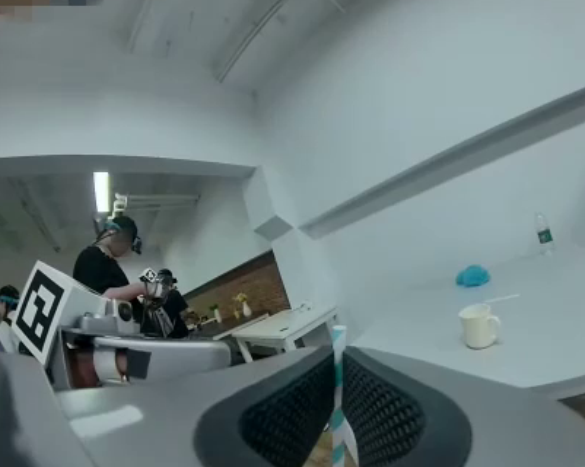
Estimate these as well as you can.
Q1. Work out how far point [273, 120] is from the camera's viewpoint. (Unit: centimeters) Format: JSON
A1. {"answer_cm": 217}

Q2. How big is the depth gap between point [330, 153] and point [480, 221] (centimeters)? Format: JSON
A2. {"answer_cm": 65}

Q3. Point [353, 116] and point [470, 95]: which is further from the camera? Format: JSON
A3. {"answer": "point [353, 116]"}

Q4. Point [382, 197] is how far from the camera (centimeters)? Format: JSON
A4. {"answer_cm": 154}

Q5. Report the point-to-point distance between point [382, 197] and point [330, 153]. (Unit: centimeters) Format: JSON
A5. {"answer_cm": 55}

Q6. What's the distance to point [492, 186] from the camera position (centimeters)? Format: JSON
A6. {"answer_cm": 97}

